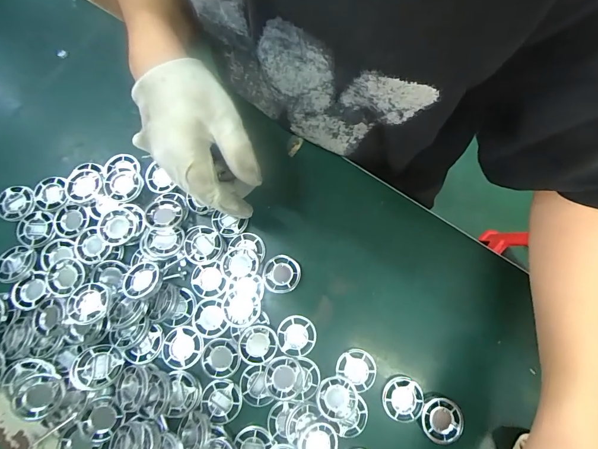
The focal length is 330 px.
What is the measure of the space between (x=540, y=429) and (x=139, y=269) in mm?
371

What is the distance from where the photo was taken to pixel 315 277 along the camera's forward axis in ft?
1.179

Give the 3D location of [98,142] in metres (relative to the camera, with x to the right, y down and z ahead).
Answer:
(-0.234, -0.097, 0.395)

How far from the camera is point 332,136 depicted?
35.7 cm

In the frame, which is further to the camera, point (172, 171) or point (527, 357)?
point (527, 357)

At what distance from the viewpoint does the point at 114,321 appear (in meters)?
0.341

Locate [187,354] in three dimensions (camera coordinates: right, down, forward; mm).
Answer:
(-109, 126, 342)

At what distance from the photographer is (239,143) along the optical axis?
0.272 metres

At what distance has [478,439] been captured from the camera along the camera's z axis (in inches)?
13.19

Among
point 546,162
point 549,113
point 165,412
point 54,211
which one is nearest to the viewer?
point 549,113

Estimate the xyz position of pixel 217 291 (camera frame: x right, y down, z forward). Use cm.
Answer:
(-8.4, 6.8, 35.4)

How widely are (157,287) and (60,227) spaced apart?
0.131 metres

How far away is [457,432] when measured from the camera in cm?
32.3

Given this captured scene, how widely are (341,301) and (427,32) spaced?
25.7 cm

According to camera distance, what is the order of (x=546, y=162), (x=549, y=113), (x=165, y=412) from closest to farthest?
(x=549, y=113) < (x=546, y=162) < (x=165, y=412)

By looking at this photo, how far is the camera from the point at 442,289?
14.14 inches

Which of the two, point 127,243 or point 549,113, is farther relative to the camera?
point 127,243

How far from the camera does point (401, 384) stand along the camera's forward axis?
1.111 ft

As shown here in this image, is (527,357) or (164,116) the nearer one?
(164,116)

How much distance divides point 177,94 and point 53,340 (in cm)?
26.9

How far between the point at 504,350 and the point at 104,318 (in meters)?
0.406

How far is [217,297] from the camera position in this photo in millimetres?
352

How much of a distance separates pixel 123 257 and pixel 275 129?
8.56 inches
